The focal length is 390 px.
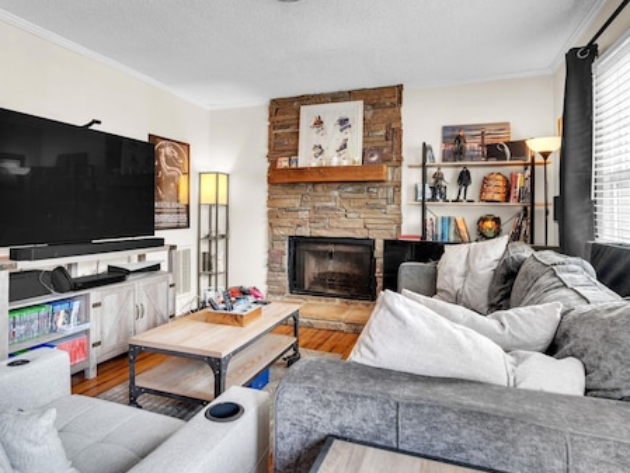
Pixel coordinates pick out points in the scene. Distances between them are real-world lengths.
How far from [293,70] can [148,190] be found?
1.75 metres

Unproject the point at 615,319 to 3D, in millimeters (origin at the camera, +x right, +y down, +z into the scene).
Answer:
(725, 197, 989)

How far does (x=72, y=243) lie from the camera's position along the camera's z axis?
2779mm

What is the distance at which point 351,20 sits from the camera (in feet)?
8.53

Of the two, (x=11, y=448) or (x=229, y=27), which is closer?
(x=11, y=448)

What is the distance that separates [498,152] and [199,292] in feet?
11.5

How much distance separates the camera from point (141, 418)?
1.34 metres

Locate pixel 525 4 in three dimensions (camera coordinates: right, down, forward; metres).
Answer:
(1.33, -1.47, 2.44)

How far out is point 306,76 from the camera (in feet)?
12.1

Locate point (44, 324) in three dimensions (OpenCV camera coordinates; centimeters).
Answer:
(-173, 56, 246)

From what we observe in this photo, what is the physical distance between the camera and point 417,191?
4020 mm

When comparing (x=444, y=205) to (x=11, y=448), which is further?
(x=444, y=205)

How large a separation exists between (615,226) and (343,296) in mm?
2554

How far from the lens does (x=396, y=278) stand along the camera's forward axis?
3.79 meters

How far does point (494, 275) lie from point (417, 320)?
1806 mm

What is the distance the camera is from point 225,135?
4.69m

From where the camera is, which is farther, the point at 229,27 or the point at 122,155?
the point at 122,155

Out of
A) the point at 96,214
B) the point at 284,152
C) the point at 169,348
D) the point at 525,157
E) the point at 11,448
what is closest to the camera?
the point at 11,448

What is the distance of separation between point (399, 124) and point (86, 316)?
10.8ft

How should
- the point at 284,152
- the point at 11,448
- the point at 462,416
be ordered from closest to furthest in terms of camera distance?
the point at 11,448 < the point at 462,416 < the point at 284,152

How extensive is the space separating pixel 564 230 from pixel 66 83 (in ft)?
12.4

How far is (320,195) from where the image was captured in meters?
4.35

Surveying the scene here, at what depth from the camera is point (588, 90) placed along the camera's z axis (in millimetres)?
2461
